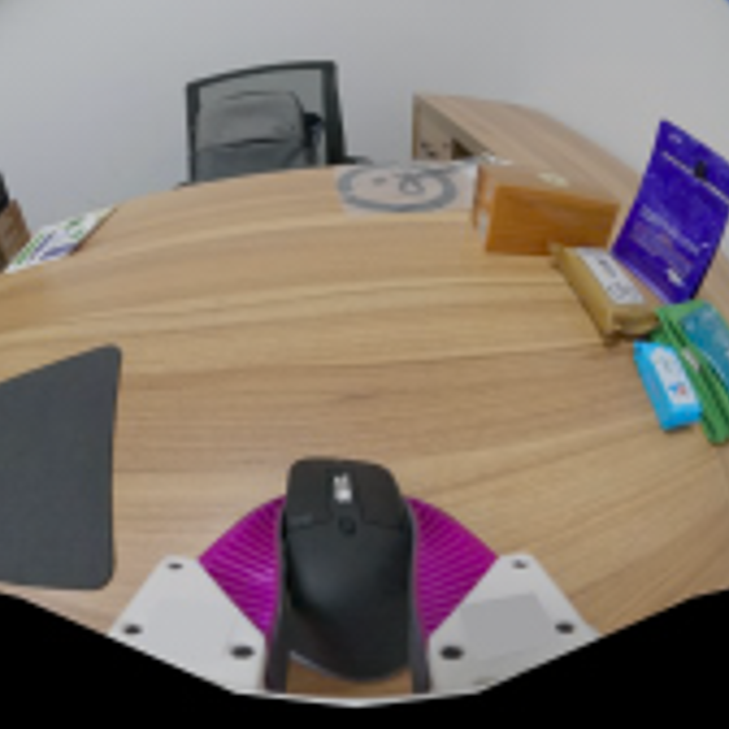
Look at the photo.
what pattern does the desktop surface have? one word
woodgrain

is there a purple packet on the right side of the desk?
yes, standing upright there

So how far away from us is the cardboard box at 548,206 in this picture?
I'd estimate 320 millimeters.

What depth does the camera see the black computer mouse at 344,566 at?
The black computer mouse at 344,566 sits about 111 millimeters away.

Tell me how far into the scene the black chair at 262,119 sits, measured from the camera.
About 757 millimeters from the camera.

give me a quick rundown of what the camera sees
A wood-grain desk in an office, with a black mouse near the gripper and a dark mat on the left. Assorted packets and a brown box sit along the right side. An office chair is behind the desk against a plain pale wall.

